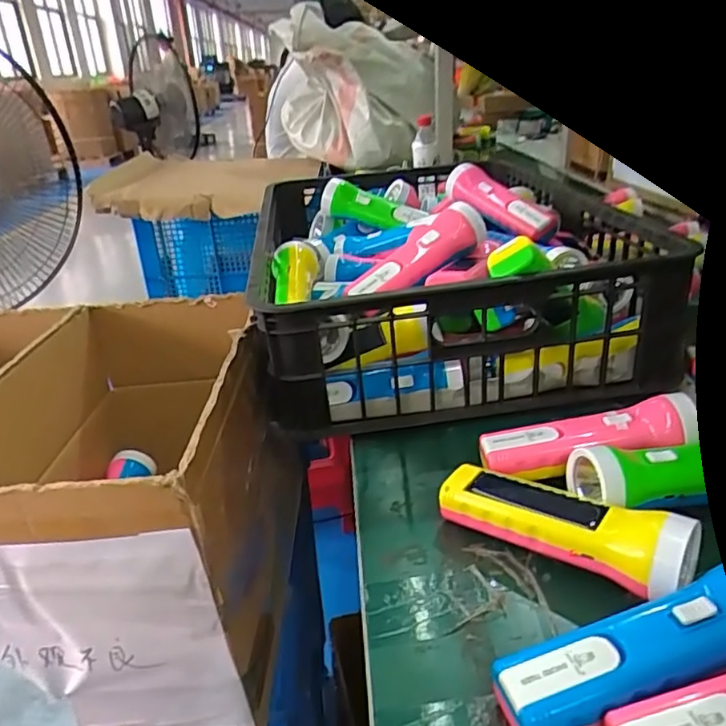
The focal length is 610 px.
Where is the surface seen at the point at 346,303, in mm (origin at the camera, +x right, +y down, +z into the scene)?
(-13, -48, 488)

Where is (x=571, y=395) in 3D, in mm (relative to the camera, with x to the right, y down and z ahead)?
(194, 30, 567)

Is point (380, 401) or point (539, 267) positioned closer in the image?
point (539, 267)

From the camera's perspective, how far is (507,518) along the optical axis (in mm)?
404

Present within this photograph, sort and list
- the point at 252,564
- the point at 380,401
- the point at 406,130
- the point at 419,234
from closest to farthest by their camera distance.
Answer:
the point at 252,564, the point at 380,401, the point at 419,234, the point at 406,130

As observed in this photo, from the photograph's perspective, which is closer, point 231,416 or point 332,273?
point 231,416

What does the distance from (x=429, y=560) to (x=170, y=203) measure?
1.168 meters

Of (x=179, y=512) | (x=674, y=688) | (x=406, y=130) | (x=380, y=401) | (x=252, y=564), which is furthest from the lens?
(x=406, y=130)

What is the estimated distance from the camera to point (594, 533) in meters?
0.369

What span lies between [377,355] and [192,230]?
105.4 cm

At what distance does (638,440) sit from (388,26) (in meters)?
1.971

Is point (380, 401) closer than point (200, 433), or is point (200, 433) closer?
point (200, 433)

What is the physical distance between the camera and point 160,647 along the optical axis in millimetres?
437

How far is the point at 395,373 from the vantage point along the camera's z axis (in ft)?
1.813

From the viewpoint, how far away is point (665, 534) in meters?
0.350

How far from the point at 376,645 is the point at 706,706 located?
17.0cm

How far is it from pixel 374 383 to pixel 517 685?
0.295m

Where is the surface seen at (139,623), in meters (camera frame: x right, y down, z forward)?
(-0.157, 0.183, 0.428)

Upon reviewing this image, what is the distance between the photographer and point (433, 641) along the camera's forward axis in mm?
360

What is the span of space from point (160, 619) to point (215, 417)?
0.478ft

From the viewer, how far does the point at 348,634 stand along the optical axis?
0.921m

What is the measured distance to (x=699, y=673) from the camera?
0.959 feet

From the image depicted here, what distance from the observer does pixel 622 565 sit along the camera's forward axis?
1.171ft
